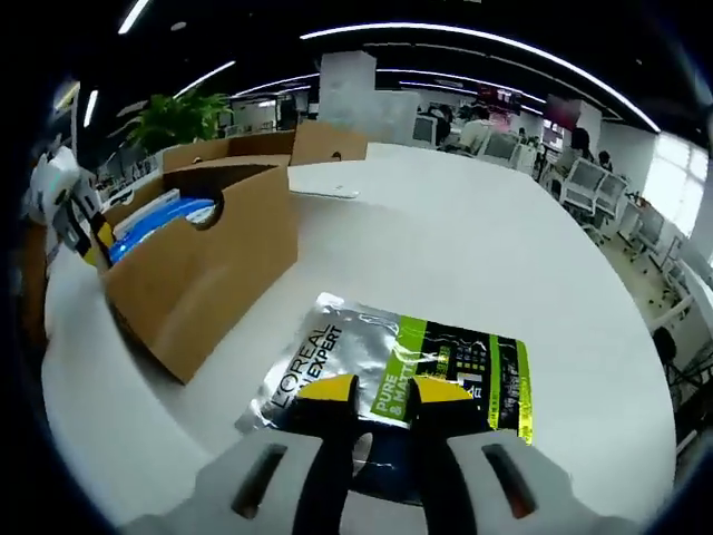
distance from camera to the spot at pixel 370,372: 5.0 inches
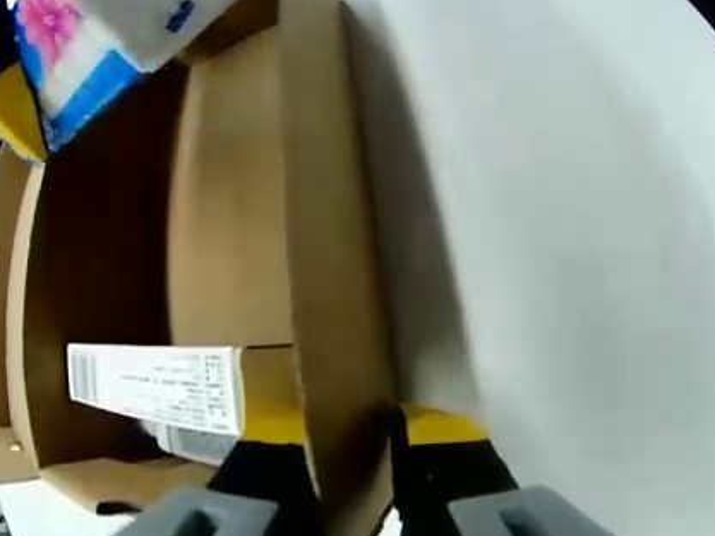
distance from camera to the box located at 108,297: 6.8 inches
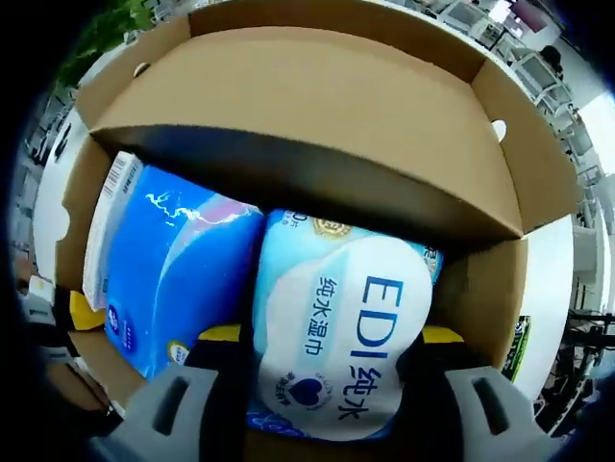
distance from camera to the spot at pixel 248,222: 3.8 inches
